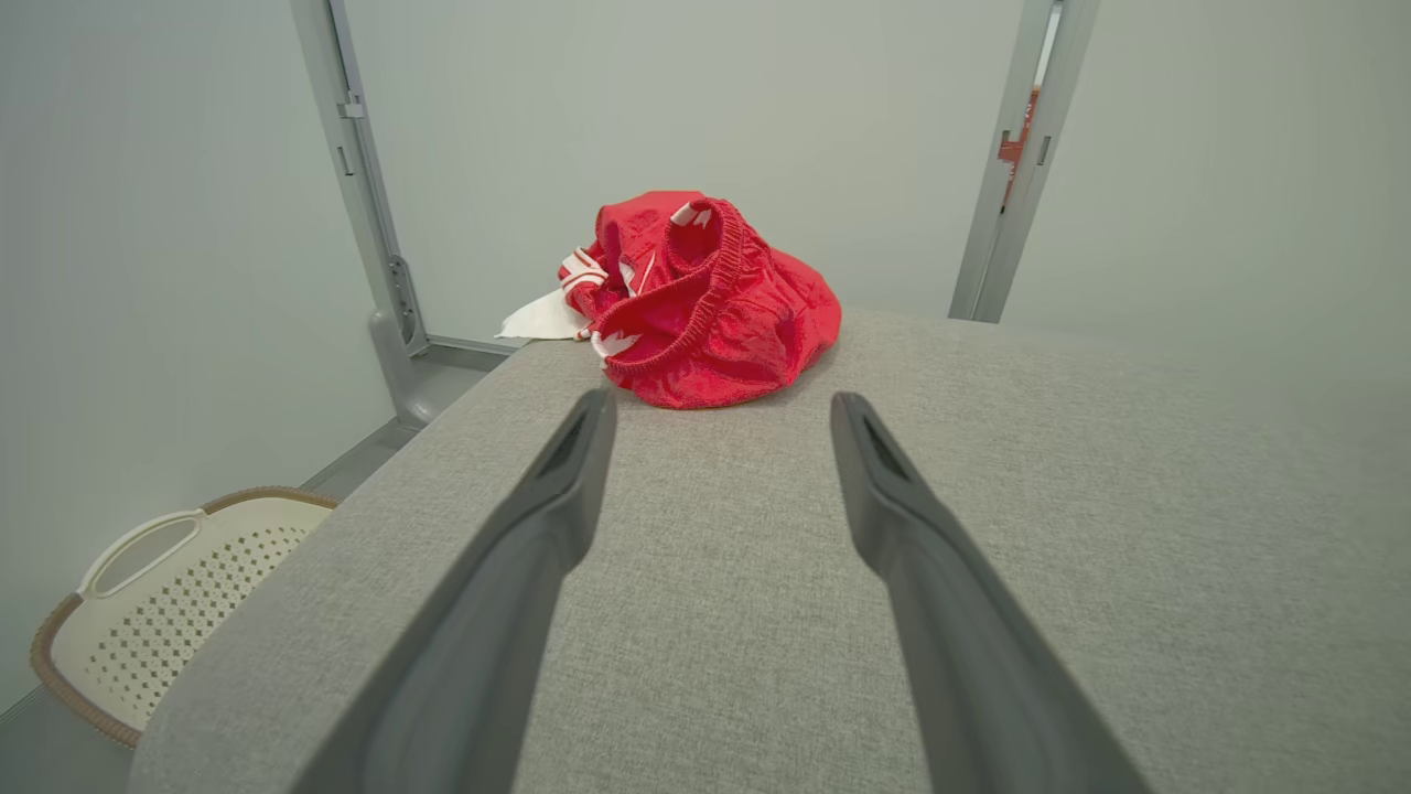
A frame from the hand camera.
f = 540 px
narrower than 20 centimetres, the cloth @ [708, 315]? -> Yes.
